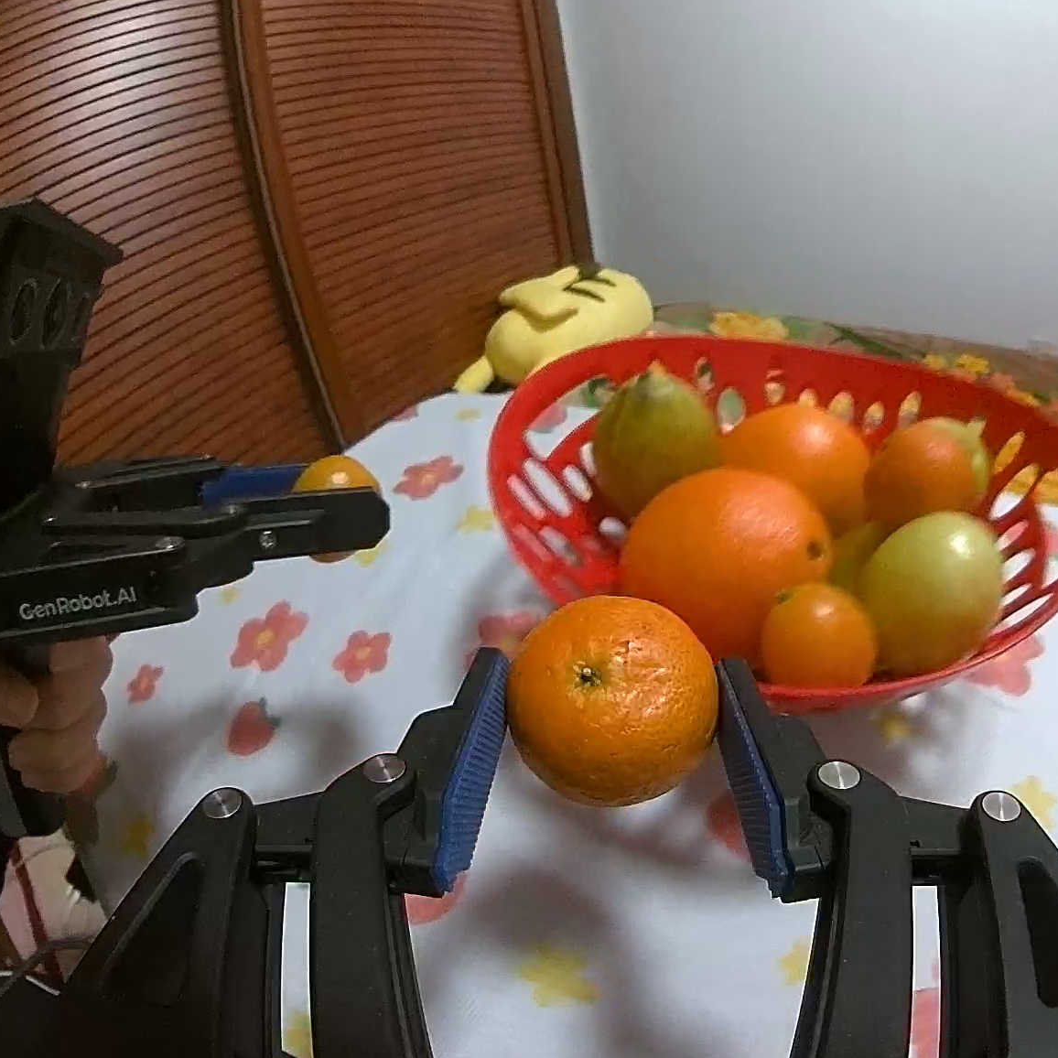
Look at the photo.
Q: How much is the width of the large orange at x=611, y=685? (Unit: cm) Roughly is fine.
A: 4 cm
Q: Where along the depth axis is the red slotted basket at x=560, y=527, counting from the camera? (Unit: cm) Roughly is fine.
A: 23 cm
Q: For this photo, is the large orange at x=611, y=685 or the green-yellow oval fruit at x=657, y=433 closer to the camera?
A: The large orange
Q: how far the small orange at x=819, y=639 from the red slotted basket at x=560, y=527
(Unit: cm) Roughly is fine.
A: 12 cm
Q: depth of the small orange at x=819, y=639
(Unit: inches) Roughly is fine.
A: 6 in
